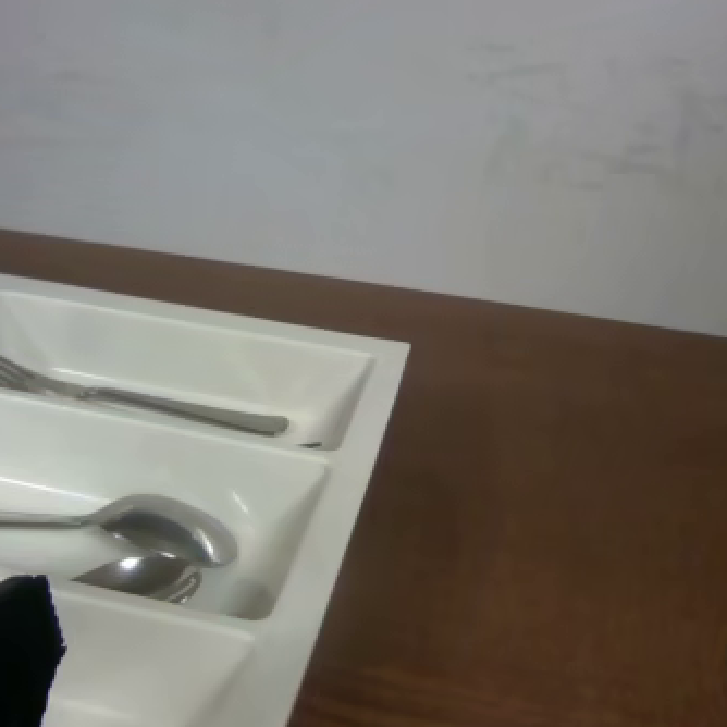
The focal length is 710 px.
- Left or right of the claw is the large spoons at pixel (170, 525)?
- Left, no doubt.
- How far must I push the gripper forward so the fingertips line up with the large spoons at pixel (170, 525)? Roughly is fine.
- 20 centimetres forward.
